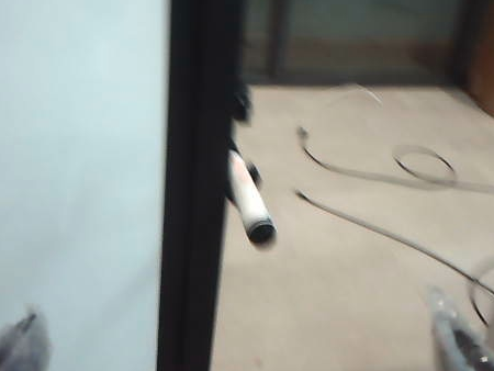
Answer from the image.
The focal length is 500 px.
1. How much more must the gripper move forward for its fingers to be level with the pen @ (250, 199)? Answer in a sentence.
The forward distance from the fingertips along the tool axis to the pen @ (250, 199) is 6.1 inches.
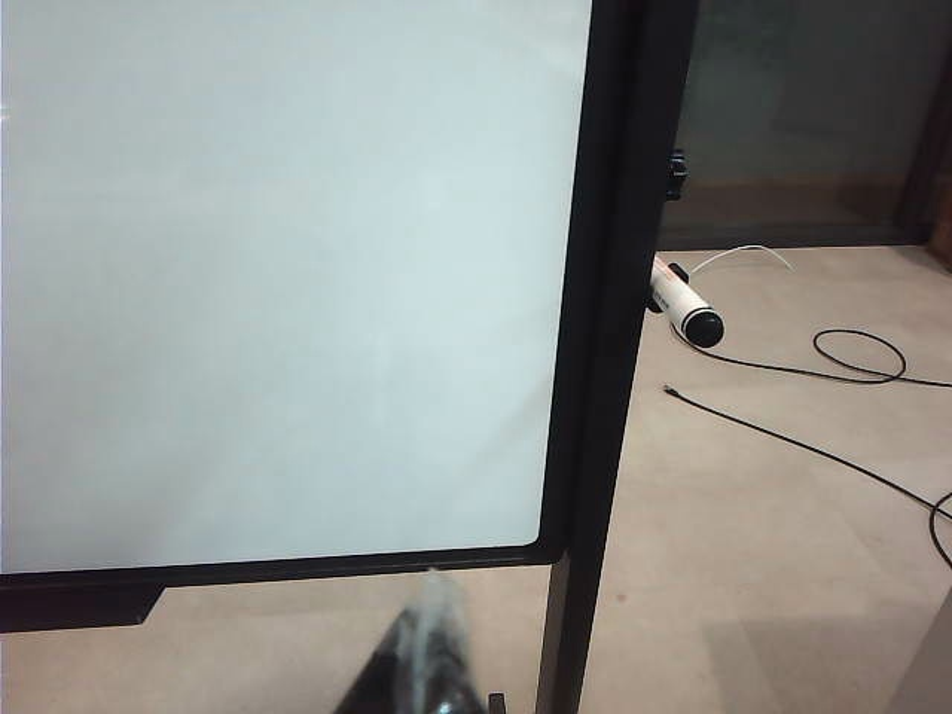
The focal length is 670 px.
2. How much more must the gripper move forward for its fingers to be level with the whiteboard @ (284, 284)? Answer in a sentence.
The forward distance from the fingertips along the tool axis to the whiteboard @ (284, 284) is 8.1 inches.
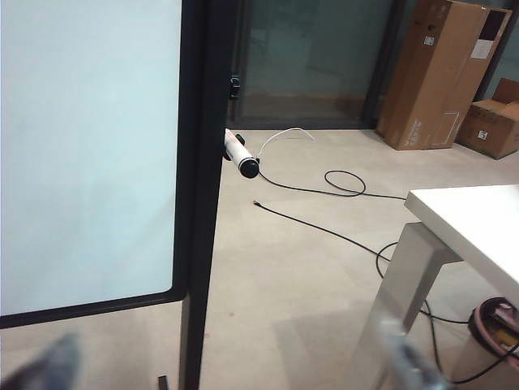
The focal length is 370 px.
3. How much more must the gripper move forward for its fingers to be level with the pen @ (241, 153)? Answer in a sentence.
The forward distance from the fingertips along the tool axis to the pen @ (241, 153) is 8.0 inches.
